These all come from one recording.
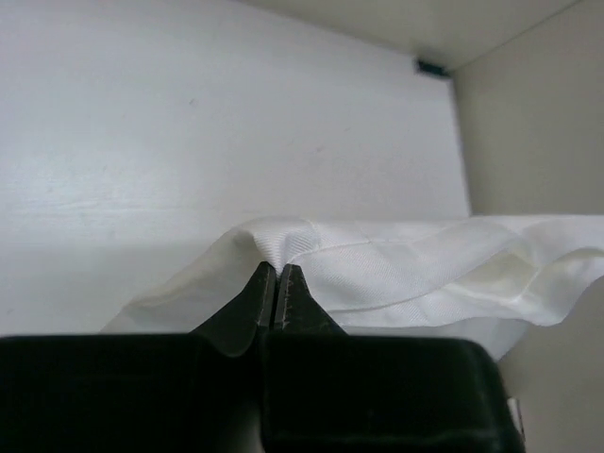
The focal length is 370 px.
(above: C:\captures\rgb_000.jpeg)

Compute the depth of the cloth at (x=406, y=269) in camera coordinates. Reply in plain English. Looks like 20.8 cm.
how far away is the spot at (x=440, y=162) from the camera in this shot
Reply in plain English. 73.1 cm.
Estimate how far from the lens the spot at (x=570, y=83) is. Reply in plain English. Around 68.0 cm.
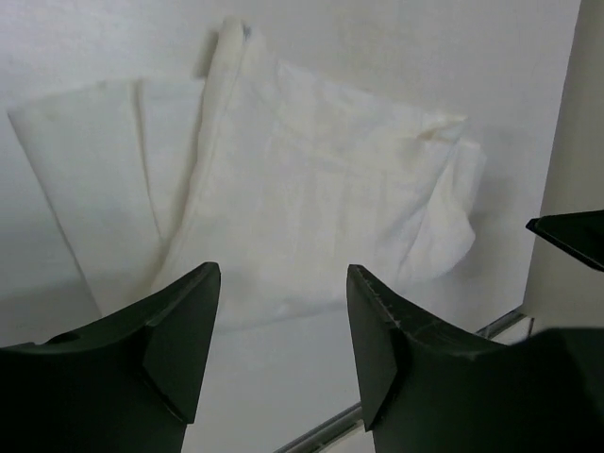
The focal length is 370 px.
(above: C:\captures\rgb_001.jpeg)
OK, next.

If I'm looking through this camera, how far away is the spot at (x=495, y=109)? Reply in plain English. Its depth is about 47.9 cm.
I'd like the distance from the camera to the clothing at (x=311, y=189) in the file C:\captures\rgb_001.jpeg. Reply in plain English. Its depth is about 29.7 cm.
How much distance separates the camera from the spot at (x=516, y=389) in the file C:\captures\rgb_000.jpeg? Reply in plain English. It's 78.7 cm away.
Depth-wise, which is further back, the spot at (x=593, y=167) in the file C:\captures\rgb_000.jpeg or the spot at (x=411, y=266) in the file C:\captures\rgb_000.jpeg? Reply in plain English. The spot at (x=593, y=167) in the file C:\captures\rgb_000.jpeg is the more distant one.
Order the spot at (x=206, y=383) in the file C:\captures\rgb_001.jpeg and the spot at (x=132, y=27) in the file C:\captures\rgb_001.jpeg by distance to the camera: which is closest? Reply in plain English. The spot at (x=132, y=27) in the file C:\captures\rgb_001.jpeg sits closer.
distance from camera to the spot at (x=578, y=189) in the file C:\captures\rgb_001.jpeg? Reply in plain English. Its depth is about 67.7 cm.
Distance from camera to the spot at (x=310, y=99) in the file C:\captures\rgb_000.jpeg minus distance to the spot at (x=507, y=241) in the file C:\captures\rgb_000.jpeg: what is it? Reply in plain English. It's 32.8 cm deeper.
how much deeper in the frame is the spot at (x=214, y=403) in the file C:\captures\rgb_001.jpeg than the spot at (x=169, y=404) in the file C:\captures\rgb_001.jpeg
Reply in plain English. The gap is 18.8 cm.
